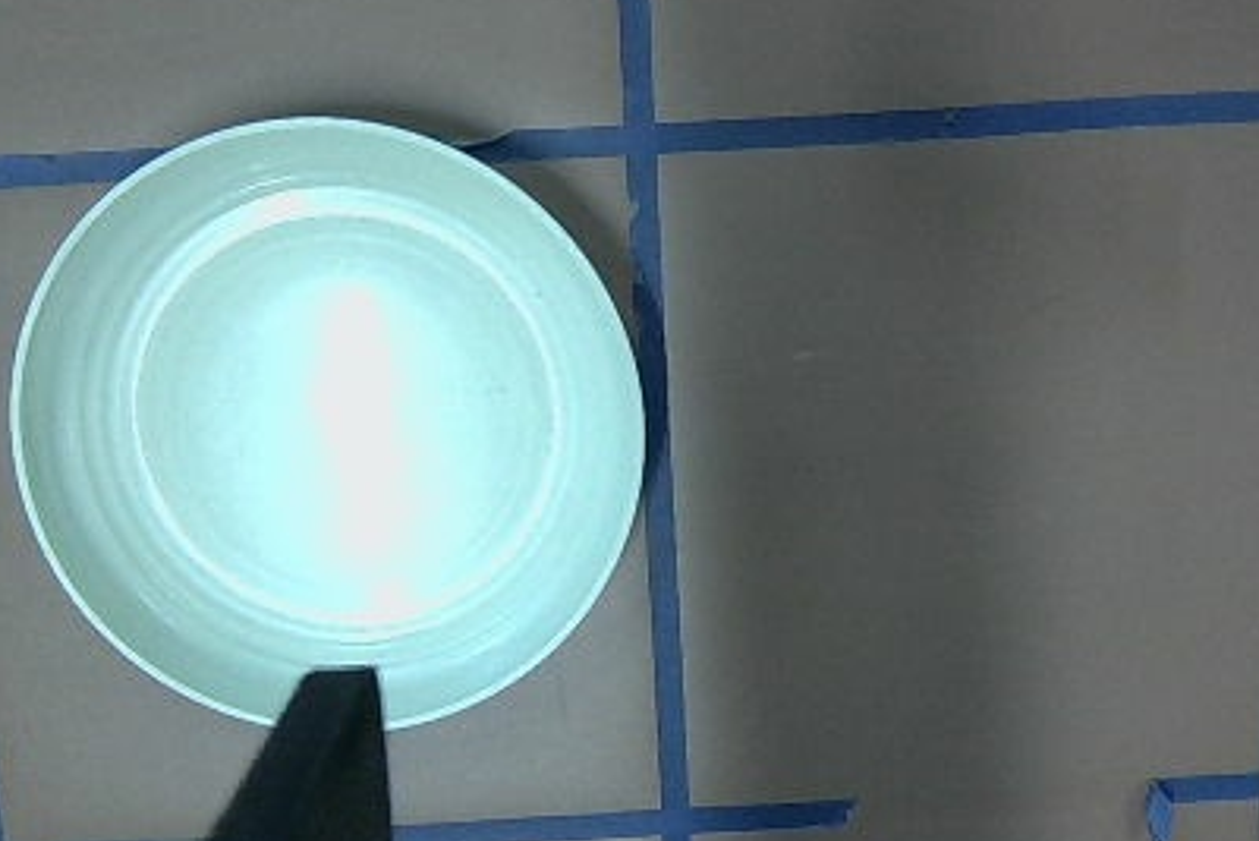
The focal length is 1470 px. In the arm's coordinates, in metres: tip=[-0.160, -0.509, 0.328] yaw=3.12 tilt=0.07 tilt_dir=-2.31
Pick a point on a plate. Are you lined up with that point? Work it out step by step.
Plate: at (325, 417)
Spot straight below the gripper: (732, 313)
Offset right in the image ≈ -0.132 m
Offset up in the image ≈ -0.031 m
Image right, in the arm's axes = (cos(yaw), sin(yaw)) = (cos(3.12), sin(3.12)) = (-1.000, 0.022)
Image up, in the arm's axes = (-sin(yaw), cos(yaw)) = (-0.022, -1.000)
Move = offset right · image right + offset up · image up = -0.132 · (-1.000, 0.022) + (-0.031) · (-0.022, -1.000) = (0.133, 0.028) m
New position = tip + move = (-0.160, -0.509) + (0.133, 0.028) = (-0.027, -0.481) m
Distance to move = √(0.133² + 0.028²) = 0.136 m
Lined up (within 0.02 m)? 0.136 ≥ 0.02, so no
